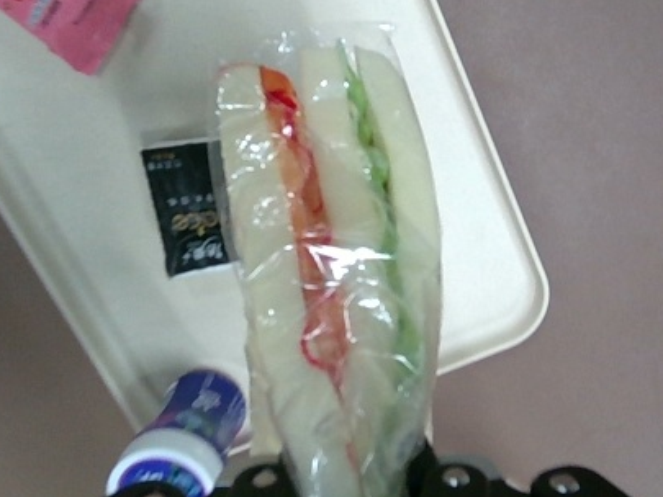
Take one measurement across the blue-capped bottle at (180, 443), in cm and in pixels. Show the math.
Real size ≈ 4.6 cm
Opposite edges: (150, 423), (222, 471)
Size in the image = √((222 − 150)² + (471 − 423)²) = 87 px
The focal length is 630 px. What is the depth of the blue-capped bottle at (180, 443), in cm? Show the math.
Depth = focal length × real size / size in the image = 630 × 4.6 / 87 = 33.3 cm
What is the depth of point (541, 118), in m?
0.351
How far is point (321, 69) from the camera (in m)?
0.162
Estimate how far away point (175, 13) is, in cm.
33.2
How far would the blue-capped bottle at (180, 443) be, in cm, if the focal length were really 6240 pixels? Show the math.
Depth = focal length × real size / size in the image = 6240 × 4.6 / 87 = 329.9 cm
